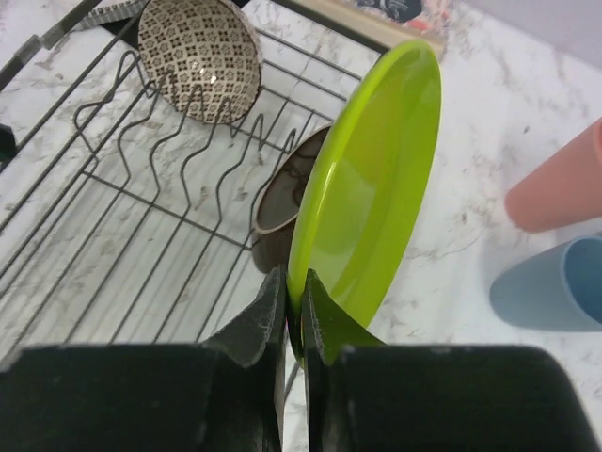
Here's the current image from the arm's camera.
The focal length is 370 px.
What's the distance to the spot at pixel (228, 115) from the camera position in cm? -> 35.3 centimeters
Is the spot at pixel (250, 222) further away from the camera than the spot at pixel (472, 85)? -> nope
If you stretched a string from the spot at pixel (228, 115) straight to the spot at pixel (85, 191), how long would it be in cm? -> 15.2 centimeters
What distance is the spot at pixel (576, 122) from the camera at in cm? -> 49.8 centimeters
